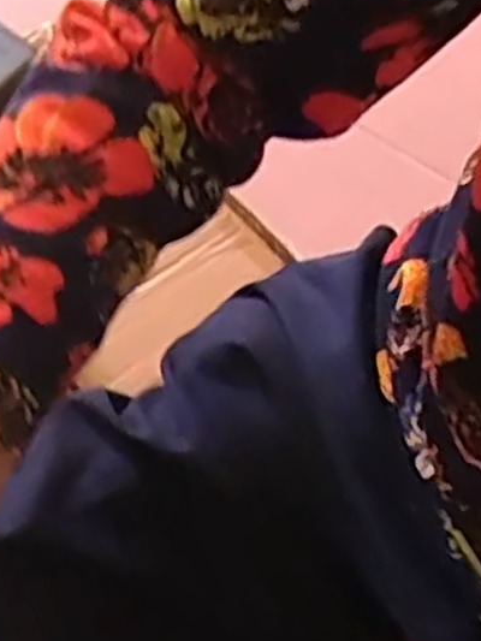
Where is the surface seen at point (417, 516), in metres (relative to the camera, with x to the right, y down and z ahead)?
(0.084, 0.093, 0.458)

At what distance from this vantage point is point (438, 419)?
1.265 ft

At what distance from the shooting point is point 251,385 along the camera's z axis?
0.48 meters

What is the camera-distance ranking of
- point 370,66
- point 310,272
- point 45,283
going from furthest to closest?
1. point 310,272
2. point 370,66
3. point 45,283

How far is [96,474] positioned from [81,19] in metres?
0.22

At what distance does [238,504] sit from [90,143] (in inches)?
8.77

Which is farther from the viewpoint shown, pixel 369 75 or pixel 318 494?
pixel 318 494

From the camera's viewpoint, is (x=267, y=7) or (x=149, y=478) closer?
(x=267, y=7)

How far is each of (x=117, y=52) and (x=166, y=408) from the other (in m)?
0.22

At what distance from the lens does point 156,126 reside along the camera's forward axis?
32.0 centimetres

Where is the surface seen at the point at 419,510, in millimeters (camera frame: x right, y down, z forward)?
(85, 91, 459)

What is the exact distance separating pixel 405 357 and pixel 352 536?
0.09 m

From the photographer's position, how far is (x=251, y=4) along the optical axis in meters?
0.30

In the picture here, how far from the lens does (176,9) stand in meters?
0.31

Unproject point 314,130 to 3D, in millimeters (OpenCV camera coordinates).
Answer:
(27, -70, 352)

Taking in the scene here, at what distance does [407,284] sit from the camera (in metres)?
0.47

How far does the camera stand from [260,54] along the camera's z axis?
1.055ft

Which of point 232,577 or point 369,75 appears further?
point 232,577

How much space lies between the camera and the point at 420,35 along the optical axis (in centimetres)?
33.1

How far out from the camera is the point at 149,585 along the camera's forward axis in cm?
44.7

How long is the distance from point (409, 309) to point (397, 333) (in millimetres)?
14

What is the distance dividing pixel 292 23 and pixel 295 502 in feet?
0.81

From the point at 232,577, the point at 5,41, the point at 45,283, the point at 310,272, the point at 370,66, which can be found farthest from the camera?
the point at 5,41
